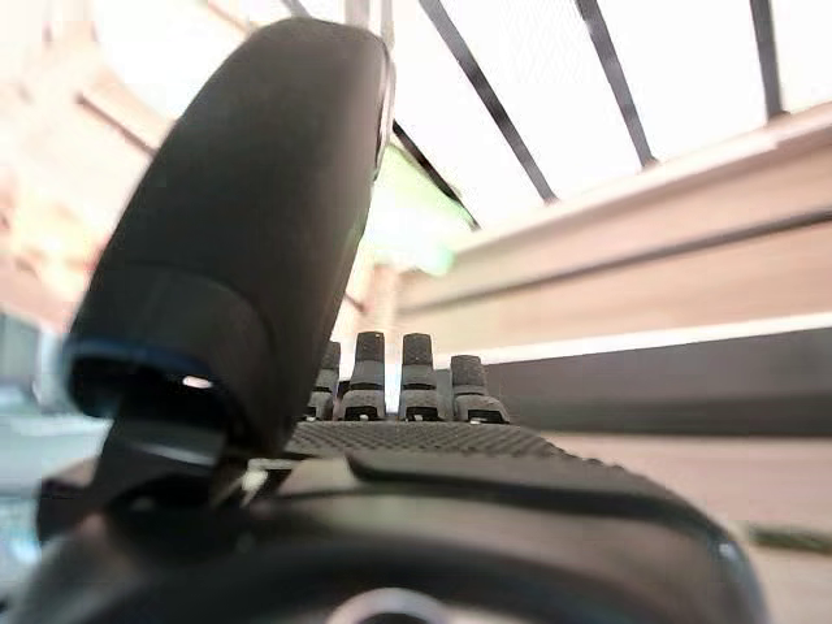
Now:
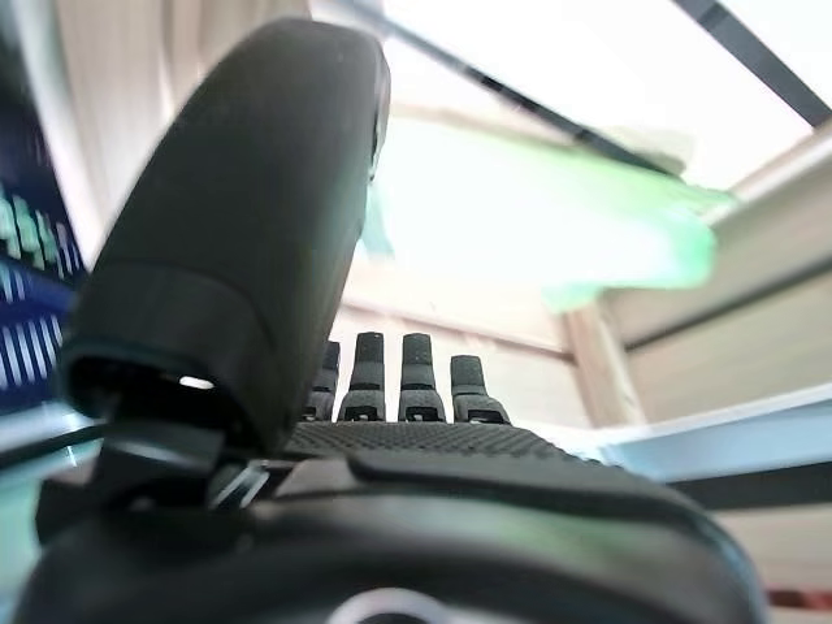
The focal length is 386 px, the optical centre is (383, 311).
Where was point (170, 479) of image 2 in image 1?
on the gripper
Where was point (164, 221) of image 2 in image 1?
on the gripper
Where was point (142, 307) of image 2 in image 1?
on the gripper
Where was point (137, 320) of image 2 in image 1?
on the gripper
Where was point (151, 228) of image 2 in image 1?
on the gripper
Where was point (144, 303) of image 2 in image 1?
on the gripper
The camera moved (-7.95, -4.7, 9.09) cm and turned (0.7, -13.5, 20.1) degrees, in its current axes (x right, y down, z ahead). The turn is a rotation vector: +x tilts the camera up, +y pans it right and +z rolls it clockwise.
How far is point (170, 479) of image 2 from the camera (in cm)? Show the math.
Same point in image 1: it moves with the camera, so can't triangulate
Depth ≈ 5.0 cm
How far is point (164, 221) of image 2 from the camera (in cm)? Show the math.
Same point in image 1: it moves with the camera, so can't triangulate
Depth ≈ 5.3 cm
